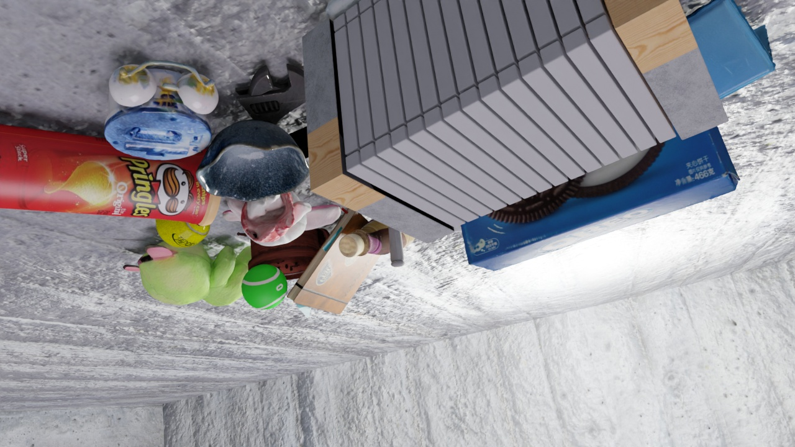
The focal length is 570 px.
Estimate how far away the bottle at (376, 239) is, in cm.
86.7
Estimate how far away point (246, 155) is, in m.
0.541
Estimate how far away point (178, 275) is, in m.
0.850
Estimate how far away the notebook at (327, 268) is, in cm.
92.3
